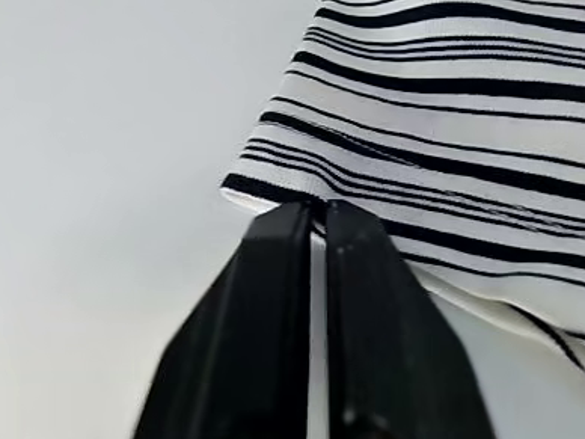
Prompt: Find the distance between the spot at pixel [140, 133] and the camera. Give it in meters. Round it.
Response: About 0.12 m from the camera.

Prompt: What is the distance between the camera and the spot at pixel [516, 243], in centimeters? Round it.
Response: 9 cm from the camera.

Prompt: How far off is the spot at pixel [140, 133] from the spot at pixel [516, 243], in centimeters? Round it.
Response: The distance is about 9 cm.

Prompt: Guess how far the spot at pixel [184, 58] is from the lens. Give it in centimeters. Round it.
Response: That's 13 cm.

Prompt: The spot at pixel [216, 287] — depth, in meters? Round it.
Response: Its depth is about 0.07 m.

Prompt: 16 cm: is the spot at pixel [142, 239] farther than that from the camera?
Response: No.

